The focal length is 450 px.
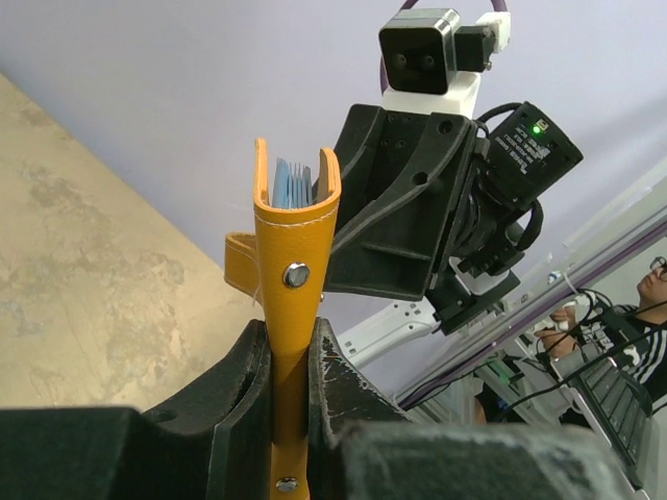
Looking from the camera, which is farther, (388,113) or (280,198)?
(388,113)

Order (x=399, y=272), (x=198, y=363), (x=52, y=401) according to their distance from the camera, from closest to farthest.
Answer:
1. (x=399, y=272)
2. (x=52, y=401)
3. (x=198, y=363)

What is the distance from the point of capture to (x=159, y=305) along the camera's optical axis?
0.678 m

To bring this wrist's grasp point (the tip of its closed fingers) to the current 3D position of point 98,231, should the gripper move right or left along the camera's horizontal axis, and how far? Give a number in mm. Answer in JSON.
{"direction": "left", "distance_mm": 357}

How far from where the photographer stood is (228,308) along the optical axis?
0.783 m

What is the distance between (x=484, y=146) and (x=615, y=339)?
4.325ft

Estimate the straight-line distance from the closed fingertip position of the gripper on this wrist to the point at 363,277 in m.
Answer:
0.082

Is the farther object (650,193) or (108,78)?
(108,78)

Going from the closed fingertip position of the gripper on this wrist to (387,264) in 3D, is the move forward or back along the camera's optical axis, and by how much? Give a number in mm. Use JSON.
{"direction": "forward", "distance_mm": 89}

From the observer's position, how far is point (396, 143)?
0.857 feet

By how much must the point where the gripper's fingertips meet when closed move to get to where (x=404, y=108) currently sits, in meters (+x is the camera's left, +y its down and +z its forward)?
(-0.056, -0.112, 0.126)

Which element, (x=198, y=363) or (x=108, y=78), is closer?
(x=198, y=363)

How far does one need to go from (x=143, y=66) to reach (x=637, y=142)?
0.822 meters

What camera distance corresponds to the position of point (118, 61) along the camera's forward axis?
0.766 m

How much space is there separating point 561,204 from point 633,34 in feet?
0.863

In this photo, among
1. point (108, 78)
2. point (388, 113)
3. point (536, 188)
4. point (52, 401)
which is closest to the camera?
point (388, 113)

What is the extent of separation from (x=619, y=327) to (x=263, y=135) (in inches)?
46.34

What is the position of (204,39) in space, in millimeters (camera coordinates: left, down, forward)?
(212, -346, 727)

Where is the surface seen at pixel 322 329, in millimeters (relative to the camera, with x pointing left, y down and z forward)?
(3, 23, 127)

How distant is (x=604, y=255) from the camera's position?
69.0 cm

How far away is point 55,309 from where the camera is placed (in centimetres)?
55.2

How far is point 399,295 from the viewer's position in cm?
24.4

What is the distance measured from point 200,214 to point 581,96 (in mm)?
671

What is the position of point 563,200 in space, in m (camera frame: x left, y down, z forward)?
(-0.386, -0.083, 0.765)

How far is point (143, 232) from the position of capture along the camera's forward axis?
0.759 metres

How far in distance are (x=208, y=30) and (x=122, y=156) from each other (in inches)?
11.24

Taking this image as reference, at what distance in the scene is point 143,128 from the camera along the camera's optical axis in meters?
0.800
